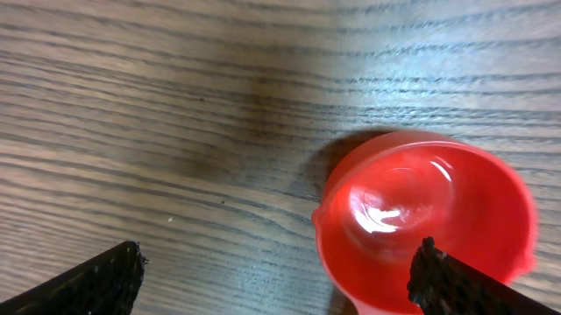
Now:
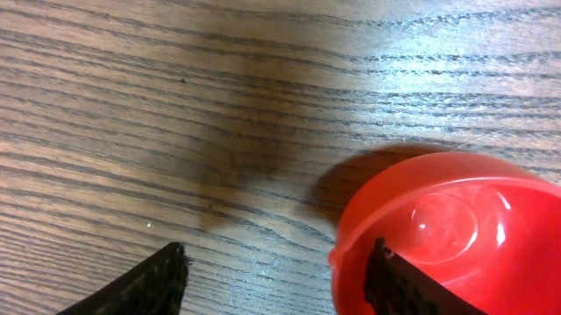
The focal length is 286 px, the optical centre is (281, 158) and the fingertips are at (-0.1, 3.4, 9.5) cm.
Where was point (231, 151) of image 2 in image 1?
[240, 156]
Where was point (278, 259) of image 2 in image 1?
[280, 246]
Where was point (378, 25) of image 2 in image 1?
[356, 55]
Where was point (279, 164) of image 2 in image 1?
[279, 166]
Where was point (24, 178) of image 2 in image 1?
[64, 182]
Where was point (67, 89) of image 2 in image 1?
[106, 107]
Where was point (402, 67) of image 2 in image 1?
[376, 87]
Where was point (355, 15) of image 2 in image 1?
[338, 47]
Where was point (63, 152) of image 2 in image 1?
[99, 159]
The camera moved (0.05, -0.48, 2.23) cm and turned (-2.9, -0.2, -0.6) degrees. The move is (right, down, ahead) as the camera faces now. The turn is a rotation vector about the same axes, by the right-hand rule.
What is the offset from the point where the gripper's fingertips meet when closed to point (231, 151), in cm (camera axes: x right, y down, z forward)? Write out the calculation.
Same point in image 1: (240, 156)
Lens distortion: small, but there's too little parallax to triangulate reliably
Estimated depth ≈ 10.0 cm
Right of the camera = (x - centre x) * depth / focal length = (231 - 281) * 10.0 / 286 = -1.7 cm
Down from the camera = (y - centre y) * depth / focal length = (151 - 158) * 10.0 / 286 = -0.2 cm
From the fingertips = (right, down, depth) - fingertips = (-1.7, -0.2, 10.0) - (-0.1, 3.4, 9.5) = (-1.6, -3.6, 0.5) cm
Would the fingertips close on that exact spot? no
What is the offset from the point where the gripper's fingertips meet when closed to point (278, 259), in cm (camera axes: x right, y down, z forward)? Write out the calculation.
Same point in image 1: (280, 246)
Lens distortion: small
Without the rotation = (280, 246) rotated by (2.9, 0.2, 0.6) degrees = (280, 230)
Disparity in y = 230 - 259 = -29 px
Pixels from centre = 230 - 158 = 72 px
Depth = (focal length * move down - pixels from centre * move ahead) / disparity = (286 * (-0.48) - 72 * 2.23) / (-29) = (-137.28 - 160.56) / (-29) = -297.84 / (-29) = 10.3 cm
Right of the camera = (x - centre x) * depth / focal length = (278 - 281) * 10.3 / 286 = -0.1 cm
Down from the camera = (y - centre y) * depth / focal length = (259 - 158) * 10.3 / 286 = 3.6 cm
From the fingertips = (right, down, depth) - fingertips = (-0.1, 3.6, 10.3) - (-0.1, 3.4, 9.5) = (0.0, 0.2, 0.8) cm
Would the fingertips close on that exact spot? maybe
